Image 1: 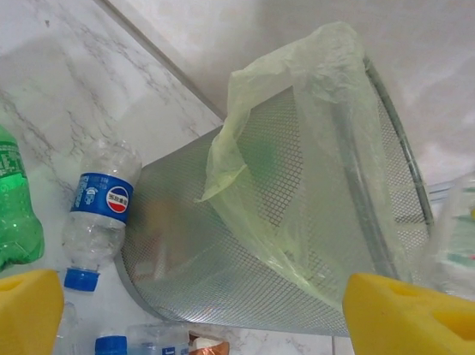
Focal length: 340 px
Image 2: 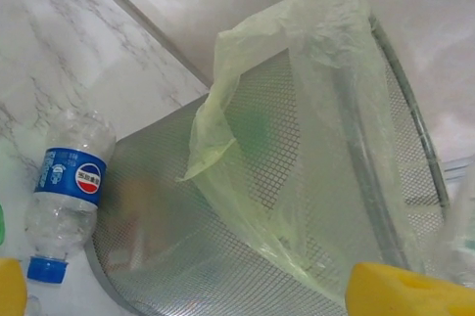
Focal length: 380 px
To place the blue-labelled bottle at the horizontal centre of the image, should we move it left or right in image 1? Right
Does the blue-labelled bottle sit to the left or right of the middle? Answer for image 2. Left
